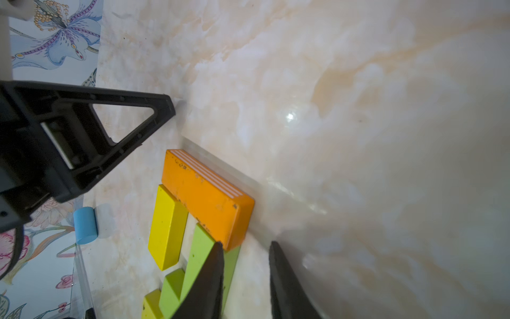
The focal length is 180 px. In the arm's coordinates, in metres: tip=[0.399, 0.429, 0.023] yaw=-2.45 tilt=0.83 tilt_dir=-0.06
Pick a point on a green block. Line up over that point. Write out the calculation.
Green block: at (200, 254)
Where the gripper would land: (260, 251)
Offset right in the picture ≈ -0.034 m
Offset up in the picture ≈ -0.006 m
Picture right, in the arm's axes = (cos(yaw), sin(yaw)) = (cos(-2.45), sin(-2.45)) = (-0.770, -0.638)
Picture up, in the arm's axes = (-sin(yaw), cos(yaw)) = (0.638, -0.770)
Move = offset right × picture right + offset up × picture up = -0.034 × (-0.770, -0.638) + (-0.006) × (0.638, -0.770) = (0.022, 0.026) m
Target = tip + move = (0.399, 0.429) + (0.022, 0.026) = (0.421, 0.455) m
Length of the move = √(0.022² + 0.026²) = 0.034 m
Lined up already (within 0.02 m)? 0.034 ≥ 0.02, so no
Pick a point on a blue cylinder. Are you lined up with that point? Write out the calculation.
Blue cylinder: at (85, 225)
Where the gripper would land: (260, 251)
Offset right in the picture ≈ -0.382 m
Offset up in the picture ≈ -0.058 m (measured in the arm's xy plane; from this camera angle, the point appears above the landing spot)
Picture right, in the arm's axes = (cos(yaw), sin(yaw)) = (cos(-2.45), sin(-2.45)) = (-0.770, -0.638)
Picture up, in the arm's axes = (-sin(yaw), cos(yaw)) = (0.638, -0.770)
Move = offset right × picture right + offset up × picture up = -0.382 × (-0.770, -0.638) + (-0.058) × (0.638, -0.770) = (0.257, 0.288) m
Target = tip + move = (0.399, 0.429) + (0.257, 0.288) = (0.656, 0.717) m
Length of the move = √(0.257² + 0.288²) = 0.386 m
Lined up (within 0.02 m)? 0.386 ≥ 0.02, so no
